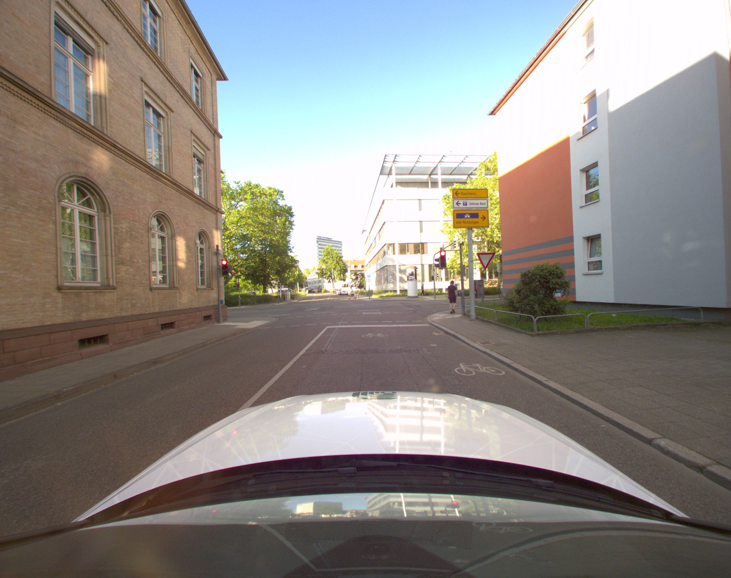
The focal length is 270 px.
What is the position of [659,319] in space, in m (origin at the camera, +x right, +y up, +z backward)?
(8.18, -0.89, -7.75)

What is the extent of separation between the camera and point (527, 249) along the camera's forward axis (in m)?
14.8

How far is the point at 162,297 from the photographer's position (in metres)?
10.0

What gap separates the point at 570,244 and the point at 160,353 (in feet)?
51.2

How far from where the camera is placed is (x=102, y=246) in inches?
304

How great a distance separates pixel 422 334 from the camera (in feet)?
30.0

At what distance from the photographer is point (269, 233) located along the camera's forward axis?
107 feet

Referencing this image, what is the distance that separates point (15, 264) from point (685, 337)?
47.1 feet

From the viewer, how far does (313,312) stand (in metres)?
18.9

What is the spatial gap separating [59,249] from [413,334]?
9.44 metres

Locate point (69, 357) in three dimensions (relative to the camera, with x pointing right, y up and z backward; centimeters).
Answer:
(-705, -162, -641)

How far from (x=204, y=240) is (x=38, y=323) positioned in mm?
8362

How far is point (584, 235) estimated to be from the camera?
11280 millimetres

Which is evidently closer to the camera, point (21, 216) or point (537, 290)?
point (21, 216)

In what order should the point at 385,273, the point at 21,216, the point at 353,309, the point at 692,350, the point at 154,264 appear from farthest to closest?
1. the point at 385,273
2. the point at 353,309
3. the point at 154,264
4. the point at 21,216
5. the point at 692,350

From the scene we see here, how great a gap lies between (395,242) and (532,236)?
33.5 metres

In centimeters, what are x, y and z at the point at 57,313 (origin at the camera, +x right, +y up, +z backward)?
(-720, -58, -630)

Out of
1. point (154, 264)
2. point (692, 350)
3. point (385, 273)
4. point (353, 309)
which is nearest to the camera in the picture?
point (692, 350)

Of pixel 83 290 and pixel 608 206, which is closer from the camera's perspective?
pixel 83 290

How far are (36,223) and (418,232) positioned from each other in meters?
45.2

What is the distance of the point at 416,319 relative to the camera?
13.2 m

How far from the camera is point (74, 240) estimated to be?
709cm

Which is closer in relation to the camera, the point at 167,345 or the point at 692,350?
the point at 692,350
